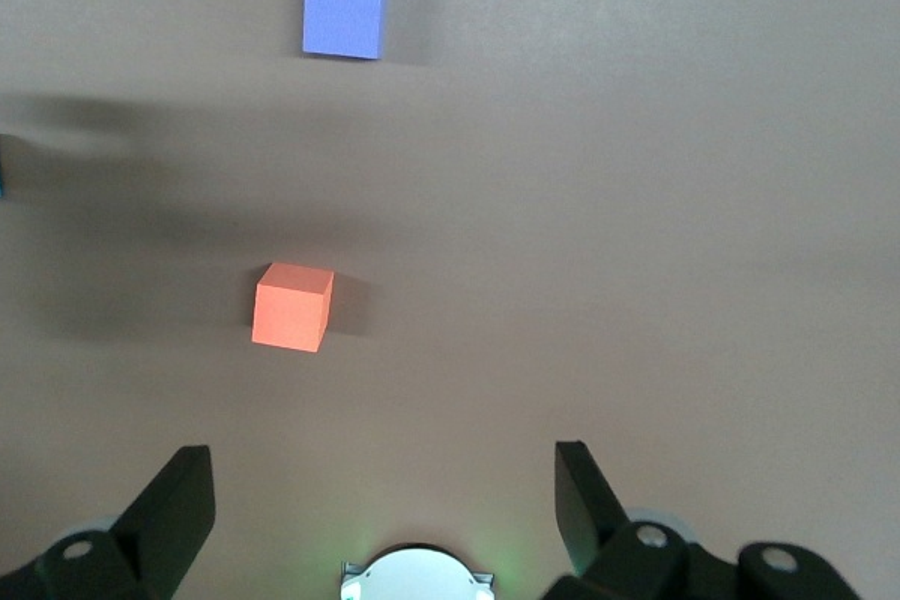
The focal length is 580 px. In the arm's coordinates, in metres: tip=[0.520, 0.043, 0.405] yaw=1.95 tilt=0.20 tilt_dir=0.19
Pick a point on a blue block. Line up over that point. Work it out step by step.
Blue block: pixel (344, 5)
Spot straight below the gripper: (421, 173)
Gap right in the picture ≈ -0.057 m
Gap up in the picture ≈ 0.144 m
Picture right, in the arm's axes = (cos(yaw), sin(yaw)) = (cos(1.95), sin(1.95)) = (-0.370, 0.929)
Picture up, in the arm's axes = (-sin(yaw), cos(yaw)) = (-0.929, -0.370)
Move = gap right × picture right + gap up × picture up = -0.057 × (-0.370, 0.929) + 0.144 × (-0.929, -0.370) = (-0.113, -0.106) m
Goal = tip + move = (0.520, 0.043) + (-0.113, -0.106) = (0.407, -0.063) m
Distance to move = √((-0.113)² + (-0.106)²) = 0.155 m
Lined up before the move (within 0.02 m)? 0.155 ≥ 0.02, so no
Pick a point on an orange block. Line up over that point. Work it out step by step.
Orange block: pixel (293, 292)
Spot straight below the gripper: (421, 173)
Gap right in the picture ≈ -0.116 m
Gap up in the picture ≈ -0.096 m
Picture right, in the arm's axes = (cos(yaw), sin(yaw)) = (cos(1.95), sin(1.95)) = (-0.370, 0.929)
Picture up, in the arm's axes = (-sin(yaw), cos(yaw)) = (-0.929, -0.370)
Move = gap right × picture right + gap up × picture up = -0.116 × (-0.370, 0.929) + (-0.096) × (-0.929, -0.370) = (0.132, -0.072) m
Goal = tip + move = (0.520, 0.043) + (0.132, -0.072) = (0.652, -0.029) m
Distance to move = √(0.132² + (-0.072)²) = 0.150 m
Lined up before the move (within 0.02 m)? 0.150 ≥ 0.02, so no
